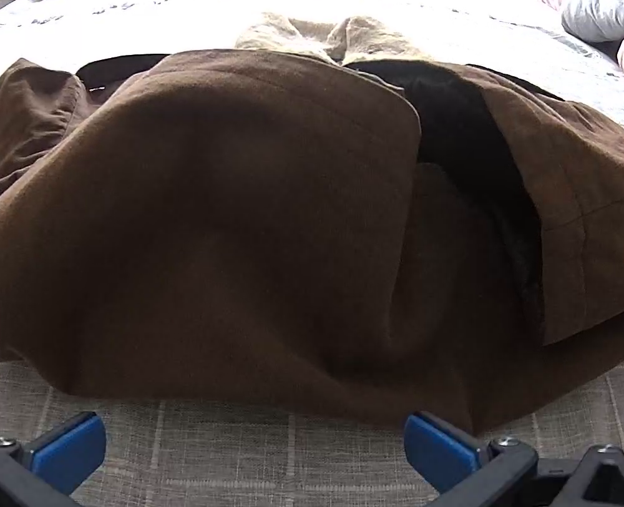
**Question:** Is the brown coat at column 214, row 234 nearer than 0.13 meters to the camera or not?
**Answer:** no

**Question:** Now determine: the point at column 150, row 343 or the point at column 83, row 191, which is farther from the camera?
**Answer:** the point at column 150, row 343

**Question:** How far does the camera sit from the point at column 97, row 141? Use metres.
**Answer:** 0.177 meters

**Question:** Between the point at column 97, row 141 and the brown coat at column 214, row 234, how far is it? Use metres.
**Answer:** 0.067 meters

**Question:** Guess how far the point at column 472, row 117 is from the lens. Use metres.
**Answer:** 0.223 meters

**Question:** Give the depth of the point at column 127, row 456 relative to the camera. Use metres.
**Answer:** 0.203 meters

